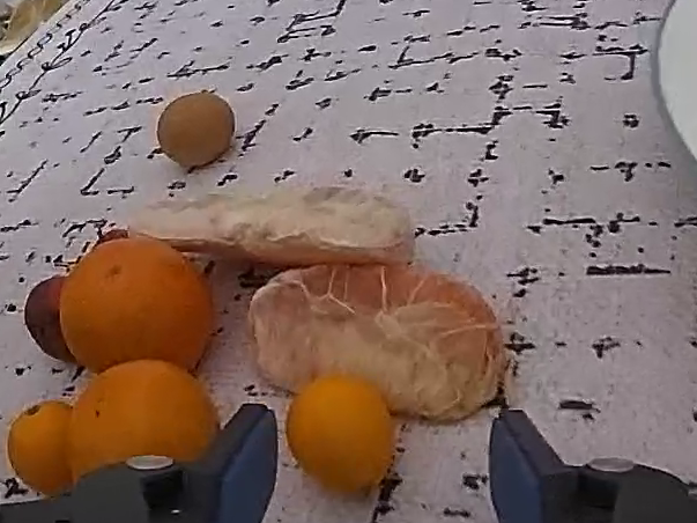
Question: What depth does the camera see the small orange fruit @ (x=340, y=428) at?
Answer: Around 18.1 centimeters

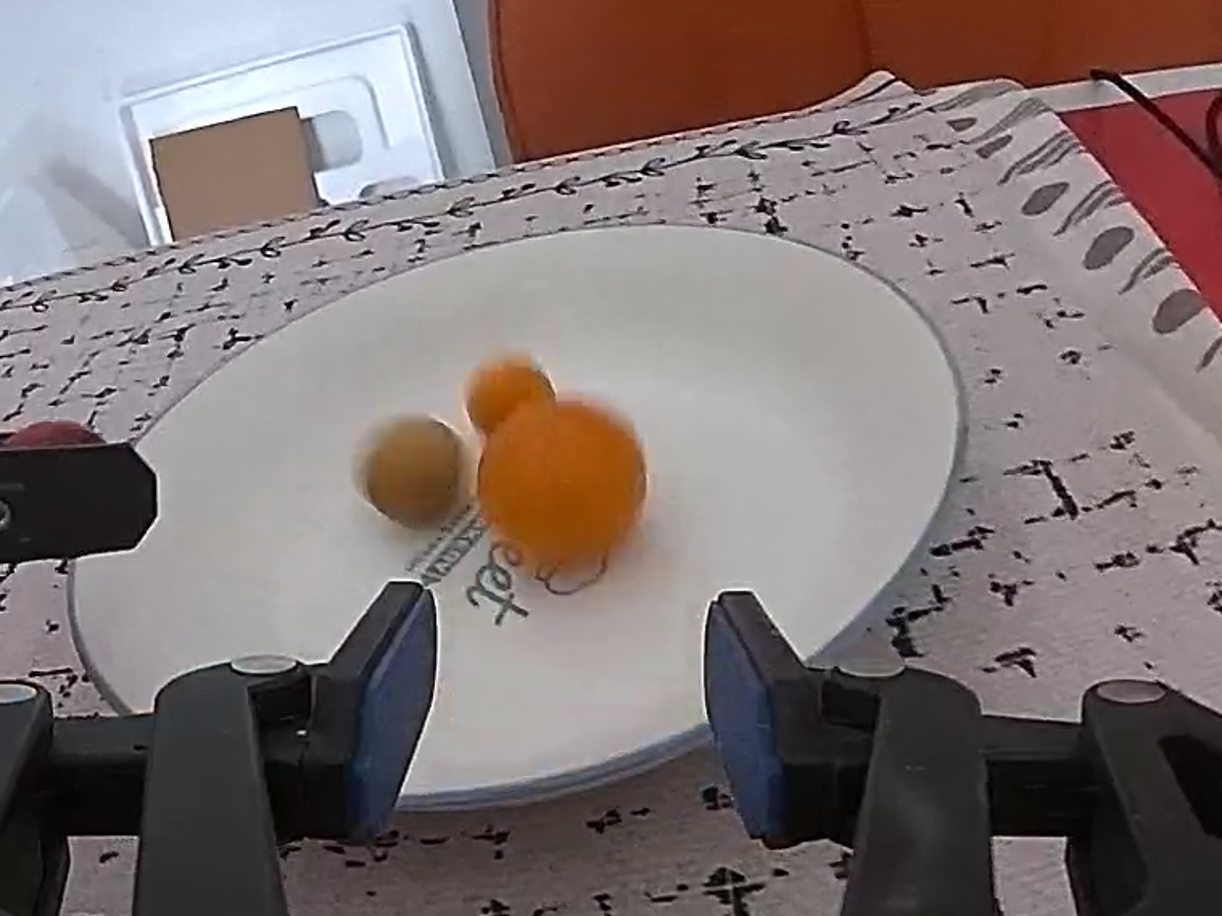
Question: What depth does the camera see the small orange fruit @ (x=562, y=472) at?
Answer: Around 25.7 centimeters

